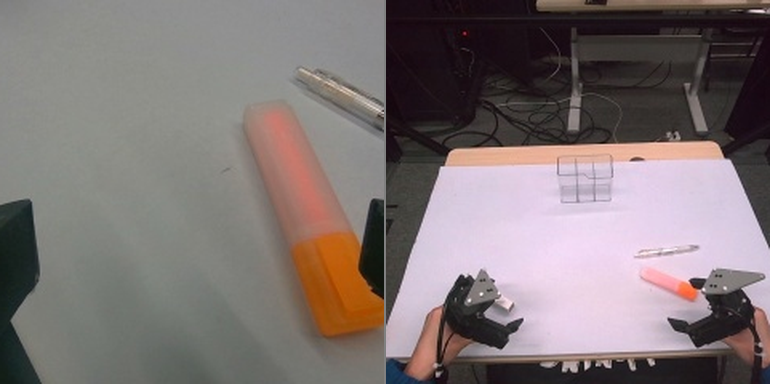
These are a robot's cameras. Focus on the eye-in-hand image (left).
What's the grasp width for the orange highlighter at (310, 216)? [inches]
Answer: 1.1 in.
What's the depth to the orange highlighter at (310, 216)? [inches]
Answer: 5.9 in.
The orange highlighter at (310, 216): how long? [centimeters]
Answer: 11.3 cm.
